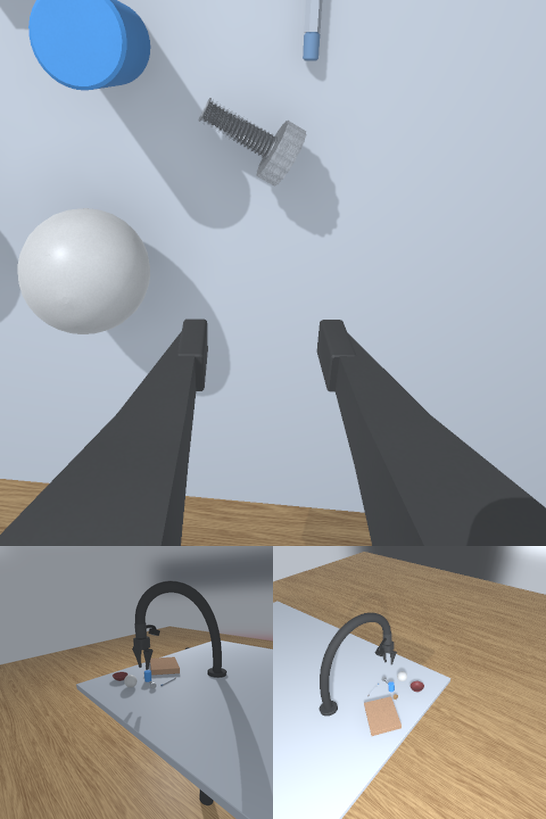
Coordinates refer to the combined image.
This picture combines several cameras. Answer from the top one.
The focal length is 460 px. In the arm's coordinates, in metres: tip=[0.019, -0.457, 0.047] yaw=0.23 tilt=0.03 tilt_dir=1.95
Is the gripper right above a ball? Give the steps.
Ball: pixel (83, 271)
Spot straight below the gripper: (253, 227)
Gap right in the picture ≈ -0.072 m
Gap up in the picture ≈ -0.001 m
Picture right, in the arm's axes = (cos(yaw), sin(yaw)) = (cos(0.23), sin(0.23)) = (0.974, 0.228)
Picture up, in the arm's axes = (-sin(yaw), cos(yaw)) = (-0.228, 0.974)
Move = gap right · picture right + gap up · picture up = -0.072 · (0.974, 0.228) + (-0.001) · (-0.228, 0.974) = (-0.070, -0.017) m
New position = tip + move = (0.019, -0.457) + (-0.070, -0.017) = (-0.051, -0.474) m
Length of the move = √((-0.070)² + (-0.017)²) = 0.072 m
Lined up (within 0.02 m)? 0.072 ≥ 0.02, so no
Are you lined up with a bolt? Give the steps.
Bolt: pixel (259, 141)
Spot straight below the gripper: (253, 227)
Gap right in the picture ≈ 0.002 m
Gap up in the picture ≈ 0.047 m
Picture right, in the arm's axes = (cos(yaw), sin(yaw)) = (cos(0.23), sin(0.23)) = (0.974, 0.228)
Picture up, in the arm's axes = (-sin(yaw), cos(yaw)) = (-0.228, 0.974)
Move = gap right · picture right + gap up · picture up = 0.002 · (0.974, 0.228) + 0.047 · (-0.228, 0.974) = (-0.009, 0.046) m
New position = tip + move = (0.019, -0.457) + (-0.009, 0.046) = (0.010, -0.411) m
Length of the move = √((-0.009)² + 0.046²) = 0.047 m
Lined up (within 0.02 m)? 0.047 ≥ 0.02, so no
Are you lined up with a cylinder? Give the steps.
Cylinder: pixel (89, 42)
Spot straight below the gripper: (253, 227)
Gap right in the picture ≈ -0.061 m
Gap up in the picture ≈ 0.085 m
Picture right, in the arm's axes = (cos(yaw), sin(yaw)) = (cos(0.23), sin(0.23)) = (0.974, 0.228)
Picture up, in the arm's axes = (-sin(yaw), cos(yaw)) = (-0.228, 0.974)
Move = gap right · picture right + gap up · picture up = -0.061 · (0.974, 0.228) + 0.085 · (-0.228, 0.974) = (-0.079, 0.069) m
New position = tip + move = (0.019, -0.457) + (-0.079, 0.069) = (-0.060, -0.388) m
Length of the move = √((-0.079)² + 0.069²) = 0.105 m
Lined up (within 0.02 m)? 0.105 ≥ 0.02, so no
